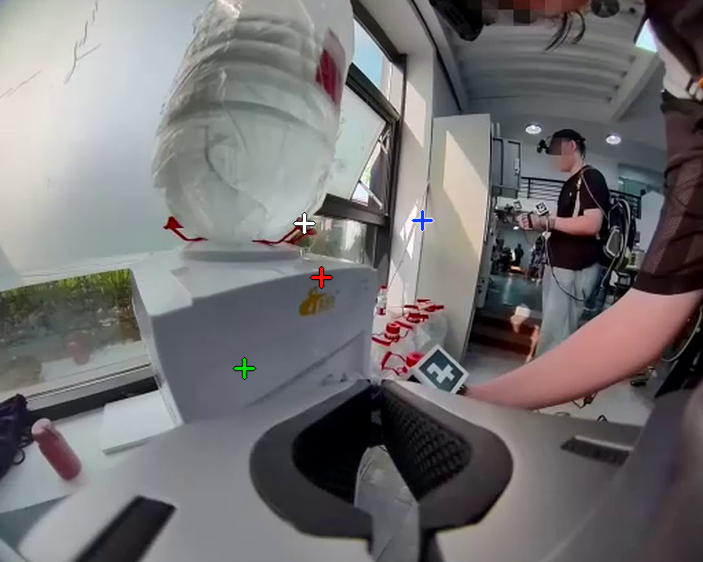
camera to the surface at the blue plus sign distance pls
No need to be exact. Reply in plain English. Roughly 136 centimetres from the viewpoint.
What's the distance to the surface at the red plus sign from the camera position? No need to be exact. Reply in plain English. Around 22 centimetres.
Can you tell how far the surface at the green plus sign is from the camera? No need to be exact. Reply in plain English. Close to 15 centimetres.
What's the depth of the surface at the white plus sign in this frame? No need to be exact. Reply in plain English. Somewhere near 27 centimetres.
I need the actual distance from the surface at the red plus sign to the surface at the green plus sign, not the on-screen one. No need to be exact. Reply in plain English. That's roughly 11 centimetres.
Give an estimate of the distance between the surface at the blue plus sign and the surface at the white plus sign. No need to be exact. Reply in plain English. Roughly 127 centimetres in a straight line.
